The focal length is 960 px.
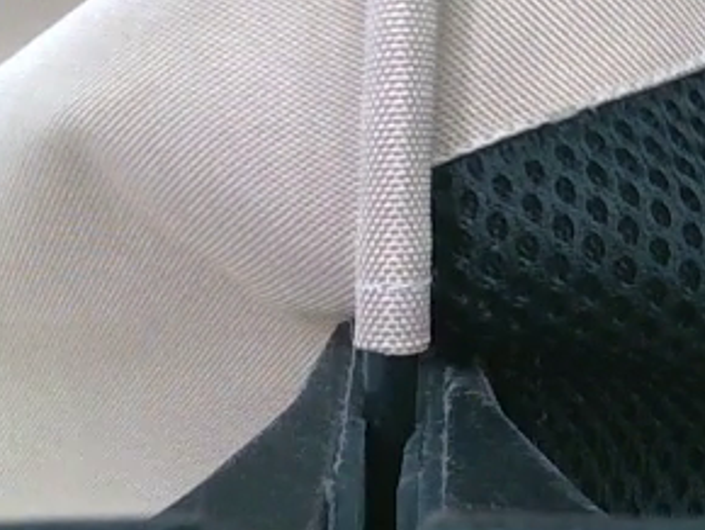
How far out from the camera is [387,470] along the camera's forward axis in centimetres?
9.1

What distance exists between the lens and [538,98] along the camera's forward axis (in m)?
0.122

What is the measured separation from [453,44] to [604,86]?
0.021m

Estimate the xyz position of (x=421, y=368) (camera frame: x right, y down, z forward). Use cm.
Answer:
(0.9, 1.3, 12.3)

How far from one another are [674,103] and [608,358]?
36mm

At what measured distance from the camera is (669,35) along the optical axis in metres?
0.125

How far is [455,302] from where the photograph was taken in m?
0.121

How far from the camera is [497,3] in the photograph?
12.0 centimetres

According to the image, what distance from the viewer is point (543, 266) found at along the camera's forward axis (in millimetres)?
119

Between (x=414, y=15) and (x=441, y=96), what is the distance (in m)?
0.011

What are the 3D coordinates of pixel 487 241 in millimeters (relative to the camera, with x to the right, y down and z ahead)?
(17, -3, 119)

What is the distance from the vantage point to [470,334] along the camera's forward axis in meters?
0.123

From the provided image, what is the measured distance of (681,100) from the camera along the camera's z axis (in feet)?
0.412

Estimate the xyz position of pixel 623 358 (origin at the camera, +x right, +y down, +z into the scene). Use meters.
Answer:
(0.036, 0.012, 0.123)

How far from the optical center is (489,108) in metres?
0.121

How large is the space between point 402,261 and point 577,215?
0.023 meters
